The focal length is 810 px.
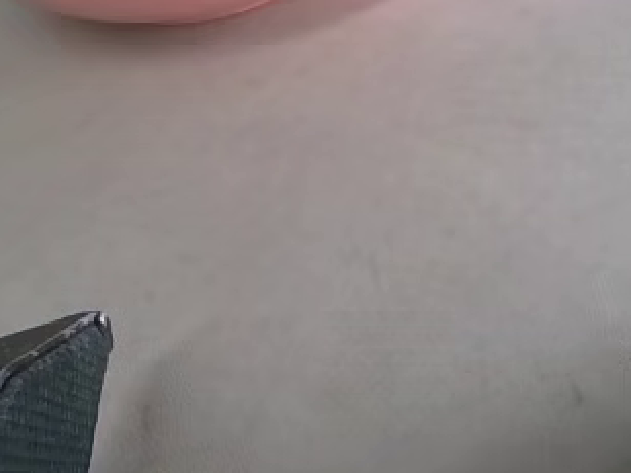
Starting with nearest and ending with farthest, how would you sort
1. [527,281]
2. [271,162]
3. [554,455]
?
[554,455] → [527,281] → [271,162]

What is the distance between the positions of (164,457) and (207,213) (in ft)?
0.17

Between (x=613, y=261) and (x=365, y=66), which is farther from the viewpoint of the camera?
(x=365, y=66)

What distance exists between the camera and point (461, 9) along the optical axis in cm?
18.3

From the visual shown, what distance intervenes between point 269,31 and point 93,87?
42 millimetres

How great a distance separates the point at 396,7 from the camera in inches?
7.39

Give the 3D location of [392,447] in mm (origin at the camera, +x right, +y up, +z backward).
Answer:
(10, -27, -103)

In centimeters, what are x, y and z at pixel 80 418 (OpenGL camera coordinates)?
(-2.5, -1.9, -8.5)

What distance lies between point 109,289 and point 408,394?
0.05 m

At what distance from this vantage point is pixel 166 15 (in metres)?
0.18

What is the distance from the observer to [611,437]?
9.9 cm

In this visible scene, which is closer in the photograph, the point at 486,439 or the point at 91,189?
the point at 486,439

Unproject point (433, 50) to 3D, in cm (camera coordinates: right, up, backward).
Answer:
(2.5, 3.9, -17.2)

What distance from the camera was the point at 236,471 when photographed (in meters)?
0.10

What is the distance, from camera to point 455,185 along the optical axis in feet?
0.46

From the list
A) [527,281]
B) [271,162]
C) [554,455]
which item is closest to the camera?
[554,455]

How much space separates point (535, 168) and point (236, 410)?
0.218ft

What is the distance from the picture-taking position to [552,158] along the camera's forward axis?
140 millimetres

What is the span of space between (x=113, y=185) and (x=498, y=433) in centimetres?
8.8

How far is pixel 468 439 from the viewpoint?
0.10 meters

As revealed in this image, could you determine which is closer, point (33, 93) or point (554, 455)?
point (554, 455)

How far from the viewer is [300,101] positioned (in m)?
0.17
